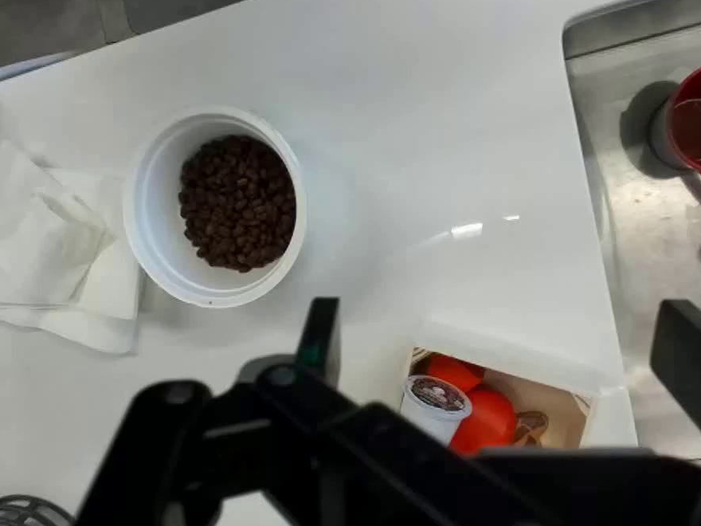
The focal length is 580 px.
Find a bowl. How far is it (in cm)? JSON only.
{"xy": [209, 287], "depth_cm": 47.2}
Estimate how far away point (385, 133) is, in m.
0.462
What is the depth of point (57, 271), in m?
0.531
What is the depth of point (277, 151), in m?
0.429
